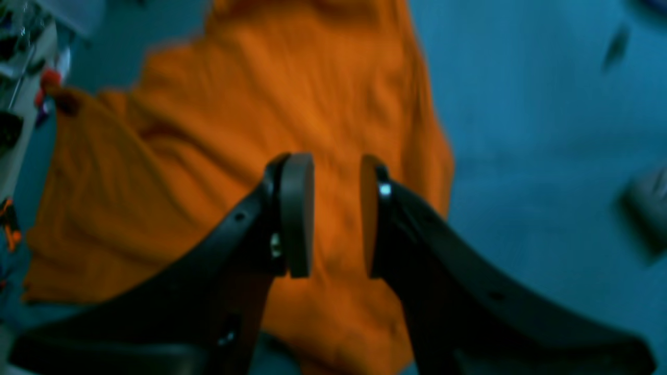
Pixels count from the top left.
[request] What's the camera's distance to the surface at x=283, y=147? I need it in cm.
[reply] roughly 26.5 cm
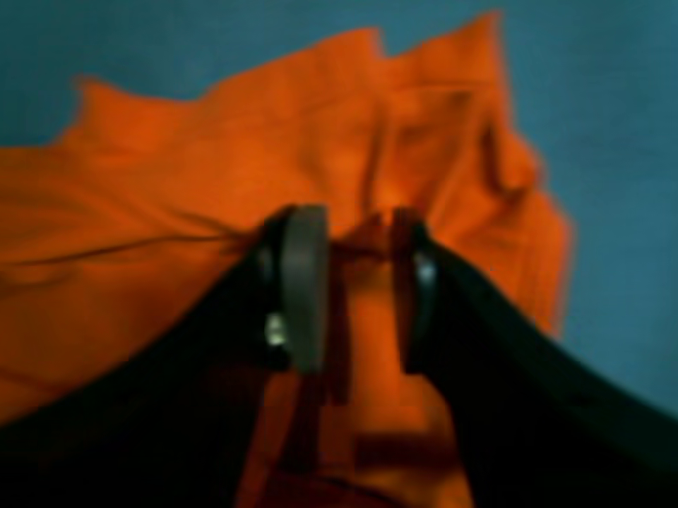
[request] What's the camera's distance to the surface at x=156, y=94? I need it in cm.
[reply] roughly 16.3 cm
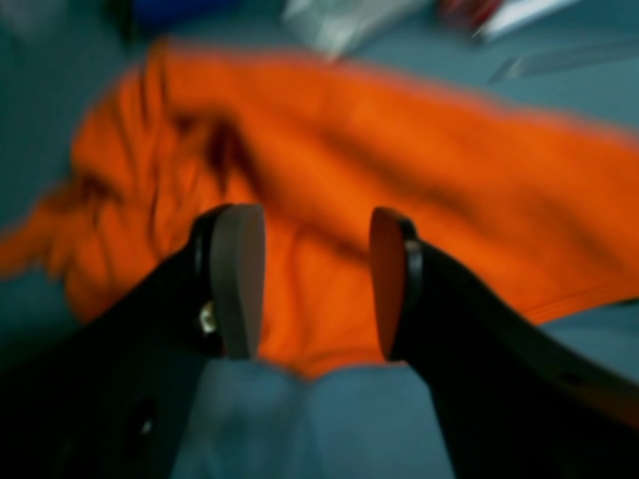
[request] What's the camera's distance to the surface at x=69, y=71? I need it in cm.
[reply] roughly 38.8 cm
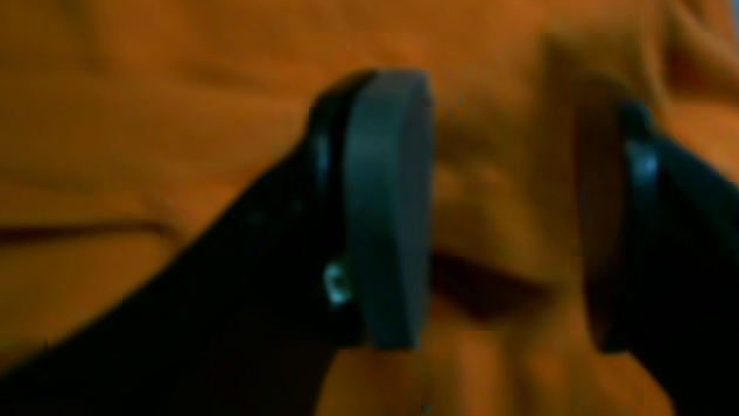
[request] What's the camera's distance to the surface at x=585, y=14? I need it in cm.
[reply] roughly 16.8 cm
